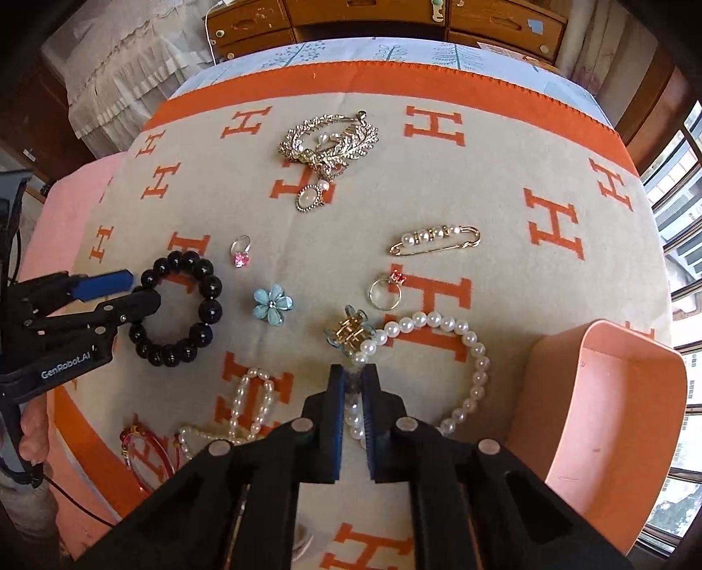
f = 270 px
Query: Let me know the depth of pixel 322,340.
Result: Roughly 139 mm from the viewpoint.
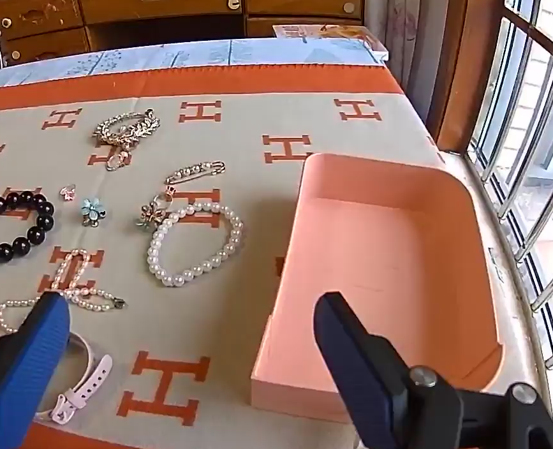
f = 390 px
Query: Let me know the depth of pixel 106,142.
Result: Roughly 365 mm from the viewpoint.
